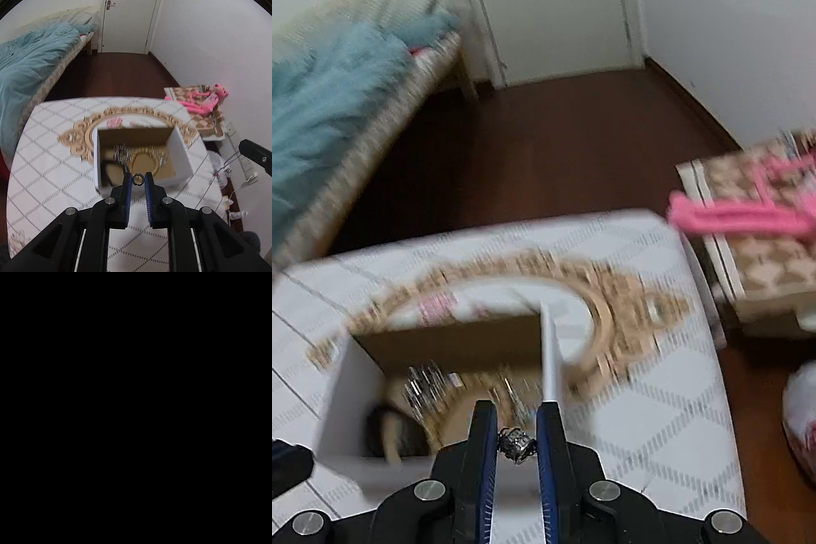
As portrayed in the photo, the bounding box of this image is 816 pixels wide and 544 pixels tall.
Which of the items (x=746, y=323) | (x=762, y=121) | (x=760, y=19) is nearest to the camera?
(x=746, y=323)

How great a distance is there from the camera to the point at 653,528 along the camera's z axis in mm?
61

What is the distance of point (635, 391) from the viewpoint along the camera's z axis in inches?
12.06

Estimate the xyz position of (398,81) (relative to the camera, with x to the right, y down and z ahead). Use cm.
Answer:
(-44.4, -61.5, 109.9)

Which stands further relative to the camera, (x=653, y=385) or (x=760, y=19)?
(x=760, y=19)

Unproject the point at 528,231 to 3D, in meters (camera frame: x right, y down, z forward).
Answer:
(-0.018, -0.048, 0.473)

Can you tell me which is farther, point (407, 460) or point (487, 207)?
point (487, 207)

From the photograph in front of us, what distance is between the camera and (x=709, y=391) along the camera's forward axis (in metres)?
0.292

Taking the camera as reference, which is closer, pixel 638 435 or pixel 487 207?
pixel 638 435

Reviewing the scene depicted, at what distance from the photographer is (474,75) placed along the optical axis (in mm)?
2201

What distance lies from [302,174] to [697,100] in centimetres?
155.7

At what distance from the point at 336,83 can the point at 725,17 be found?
4.014 feet

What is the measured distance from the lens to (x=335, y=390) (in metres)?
0.276

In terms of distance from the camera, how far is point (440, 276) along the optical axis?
0.446 metres

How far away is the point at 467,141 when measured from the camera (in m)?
1.771

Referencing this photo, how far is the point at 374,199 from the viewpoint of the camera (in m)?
1.545

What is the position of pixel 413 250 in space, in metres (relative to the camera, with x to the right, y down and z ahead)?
(-0.167, -0.029, 0.491)

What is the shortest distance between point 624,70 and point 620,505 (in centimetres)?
254.3

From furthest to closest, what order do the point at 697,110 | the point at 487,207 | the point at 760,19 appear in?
the point at 697,110
the point at 487,207
the point at 760,19

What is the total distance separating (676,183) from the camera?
4.191 feet

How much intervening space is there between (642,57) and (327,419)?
2482 millimetres

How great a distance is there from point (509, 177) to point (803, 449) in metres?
1.267

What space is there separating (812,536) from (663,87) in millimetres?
2072
